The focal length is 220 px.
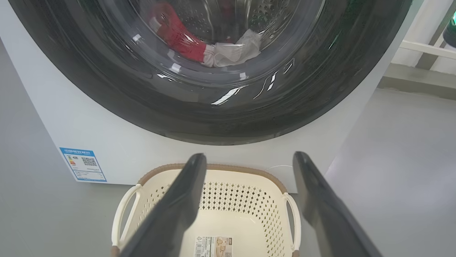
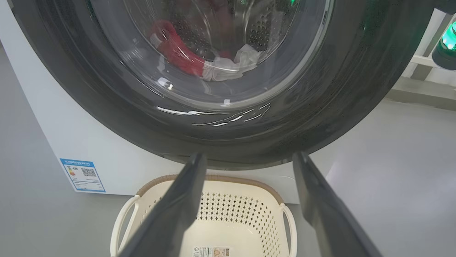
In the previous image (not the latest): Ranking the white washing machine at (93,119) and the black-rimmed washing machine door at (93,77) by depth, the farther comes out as the white washing machine.
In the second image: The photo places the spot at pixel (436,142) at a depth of 94.1 centimetres.
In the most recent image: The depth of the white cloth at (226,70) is 43.1 centimetres.
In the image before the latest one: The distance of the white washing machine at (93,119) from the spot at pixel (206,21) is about 26.6 centimetres.
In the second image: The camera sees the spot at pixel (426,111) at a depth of 119.0 centimetres.
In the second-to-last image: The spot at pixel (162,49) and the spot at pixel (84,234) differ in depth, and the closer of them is the spot at pixel (162,49).
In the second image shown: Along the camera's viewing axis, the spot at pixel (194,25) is 40.7 centimetres out.
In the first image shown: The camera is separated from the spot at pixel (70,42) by 31.4 centimetres.
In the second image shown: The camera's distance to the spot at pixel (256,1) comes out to 35.7 centimetres.
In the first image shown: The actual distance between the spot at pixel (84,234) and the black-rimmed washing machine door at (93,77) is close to 34.4 centimetres.
